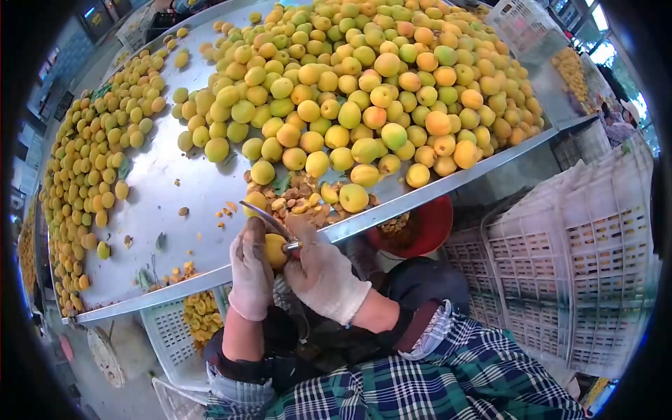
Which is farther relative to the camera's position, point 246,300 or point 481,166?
point 481,166

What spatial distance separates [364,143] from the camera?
0.340 metres

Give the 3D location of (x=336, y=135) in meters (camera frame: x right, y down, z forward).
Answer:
(-0.007, -0.128, 0.371)

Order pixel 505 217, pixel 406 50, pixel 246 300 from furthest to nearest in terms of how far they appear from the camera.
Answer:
1. pixel 505 217
2. pixel 406 50
3. pixel 246 300

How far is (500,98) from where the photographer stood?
0.343 m

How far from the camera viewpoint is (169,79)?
17.63 inches

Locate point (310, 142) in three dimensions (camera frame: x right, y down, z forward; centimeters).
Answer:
(-5.2, -11.3, 36.4)

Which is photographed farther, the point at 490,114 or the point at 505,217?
the point at 505,217

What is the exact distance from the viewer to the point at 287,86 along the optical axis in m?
0.340

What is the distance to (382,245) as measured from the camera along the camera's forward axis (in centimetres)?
67.2

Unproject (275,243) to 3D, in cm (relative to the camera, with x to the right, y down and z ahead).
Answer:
(-7.6, 4.3, 24.4)

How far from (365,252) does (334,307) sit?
1.531 feet

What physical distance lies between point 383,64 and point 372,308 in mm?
405

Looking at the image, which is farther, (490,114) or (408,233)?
(408,233)

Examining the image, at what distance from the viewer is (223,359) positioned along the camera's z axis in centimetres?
19.6

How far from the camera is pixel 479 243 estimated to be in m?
0.559

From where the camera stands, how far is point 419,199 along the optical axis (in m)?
0.342

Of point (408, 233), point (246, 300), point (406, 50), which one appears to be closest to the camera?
point (246, 300)

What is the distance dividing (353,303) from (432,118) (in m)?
0.324

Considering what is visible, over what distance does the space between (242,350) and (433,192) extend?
0.376 m

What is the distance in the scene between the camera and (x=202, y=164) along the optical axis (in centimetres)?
38.6

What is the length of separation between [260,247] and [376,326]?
0.166m

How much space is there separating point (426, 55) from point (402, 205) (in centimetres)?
30.1
